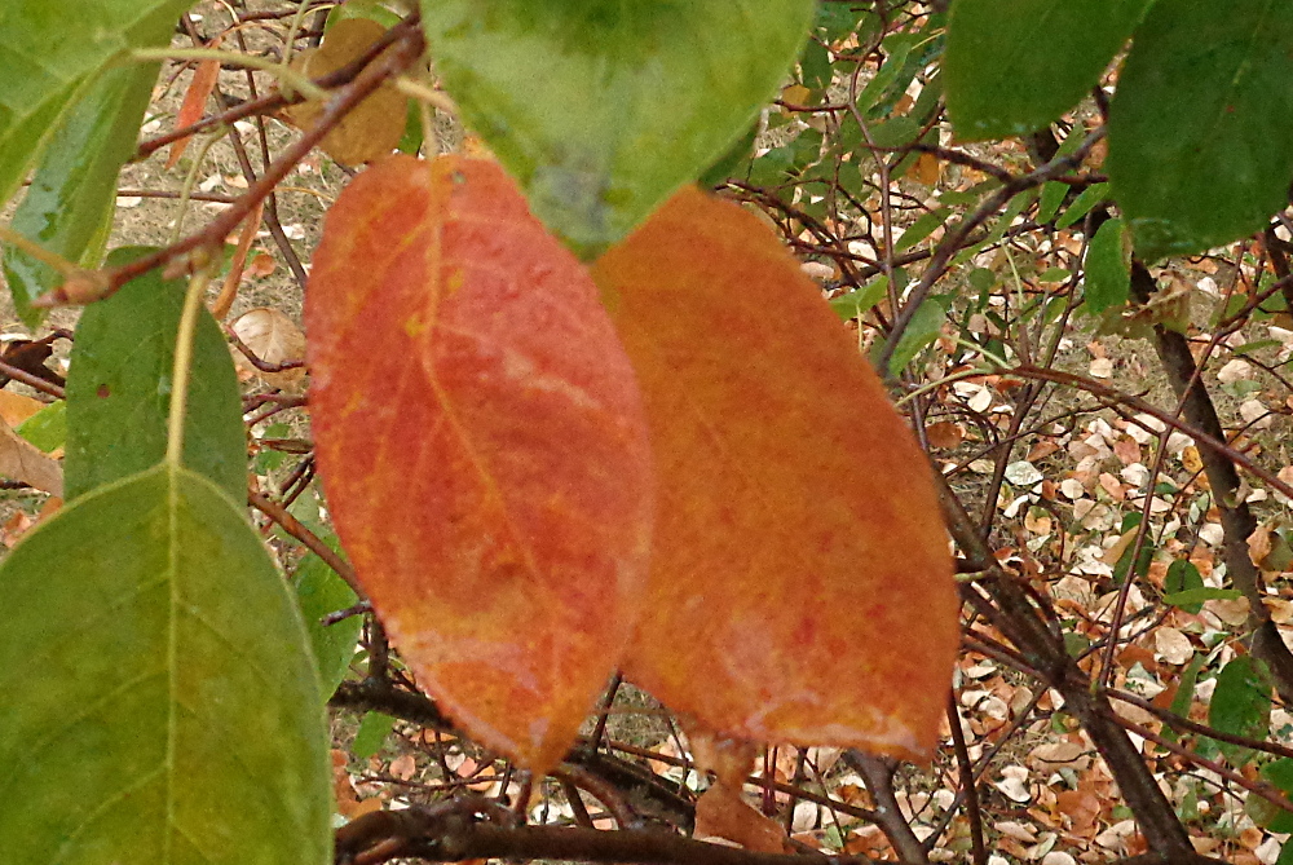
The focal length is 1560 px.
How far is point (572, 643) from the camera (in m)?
0.181
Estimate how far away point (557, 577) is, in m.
0.184
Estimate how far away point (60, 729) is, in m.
0.198
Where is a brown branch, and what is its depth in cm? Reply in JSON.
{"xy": [254, 194], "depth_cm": 20.5}
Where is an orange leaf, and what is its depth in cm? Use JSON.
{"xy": [481, 446], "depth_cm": 19.0}
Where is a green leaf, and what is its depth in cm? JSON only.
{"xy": [144, 391], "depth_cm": 27.0}
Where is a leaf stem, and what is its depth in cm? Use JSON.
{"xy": [234, 61], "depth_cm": 22.9}
